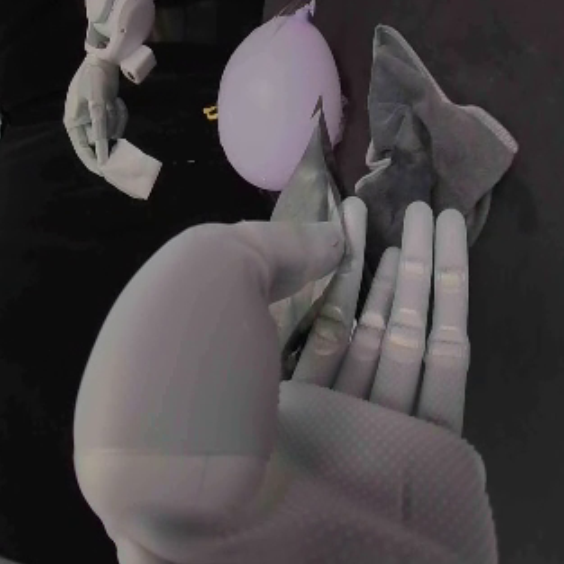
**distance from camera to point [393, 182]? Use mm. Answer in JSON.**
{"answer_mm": 176}

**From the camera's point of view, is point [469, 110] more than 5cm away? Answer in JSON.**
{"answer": true}

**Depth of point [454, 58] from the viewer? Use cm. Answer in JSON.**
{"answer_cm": 12.2}

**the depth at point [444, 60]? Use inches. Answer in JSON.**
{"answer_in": 5.2}

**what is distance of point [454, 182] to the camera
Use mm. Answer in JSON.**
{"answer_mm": 126}

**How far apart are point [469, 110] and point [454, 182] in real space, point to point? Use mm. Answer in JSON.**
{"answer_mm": 38}

